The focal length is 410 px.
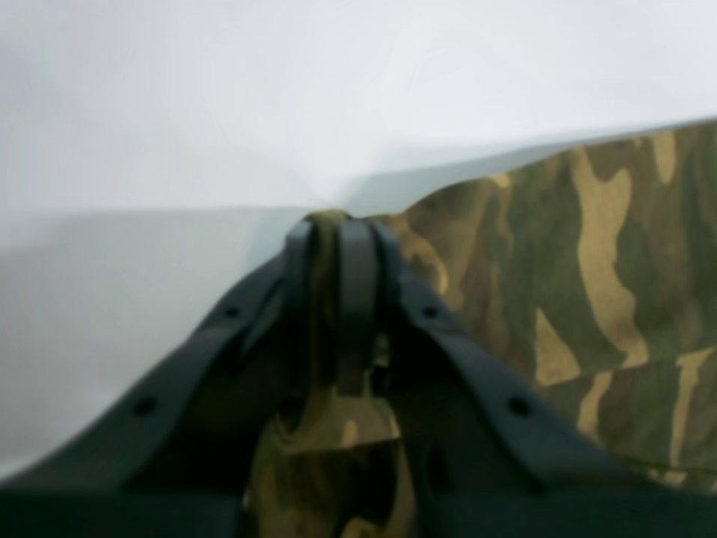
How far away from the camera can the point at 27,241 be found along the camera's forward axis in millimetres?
125

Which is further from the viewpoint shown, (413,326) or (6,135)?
(6,135)

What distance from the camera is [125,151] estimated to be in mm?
123

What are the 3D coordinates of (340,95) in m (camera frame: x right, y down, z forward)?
(-0.006, -0.054, 0.126)

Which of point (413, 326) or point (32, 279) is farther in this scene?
point (32, 279)

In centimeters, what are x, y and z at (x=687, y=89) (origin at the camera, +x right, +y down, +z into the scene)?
(11.0, -6.0, 14.1)

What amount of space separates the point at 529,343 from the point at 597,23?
0.104 m

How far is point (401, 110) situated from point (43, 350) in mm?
144

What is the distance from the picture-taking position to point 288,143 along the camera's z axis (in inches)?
5.00

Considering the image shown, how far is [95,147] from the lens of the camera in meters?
0.122

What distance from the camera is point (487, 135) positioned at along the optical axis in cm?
13.4

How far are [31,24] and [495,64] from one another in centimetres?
14.1

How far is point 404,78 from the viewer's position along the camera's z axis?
12.7cm

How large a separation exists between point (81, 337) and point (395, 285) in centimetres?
11.2

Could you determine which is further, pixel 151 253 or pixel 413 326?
pixel 151 253

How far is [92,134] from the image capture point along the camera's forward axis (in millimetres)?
121

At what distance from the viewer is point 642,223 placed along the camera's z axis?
0.468 feet

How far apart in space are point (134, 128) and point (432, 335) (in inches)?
4.31

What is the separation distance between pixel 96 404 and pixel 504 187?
0.157m

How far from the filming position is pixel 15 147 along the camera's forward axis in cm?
12.0

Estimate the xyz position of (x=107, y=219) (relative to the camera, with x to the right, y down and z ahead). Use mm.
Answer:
(-81, -16, 126)
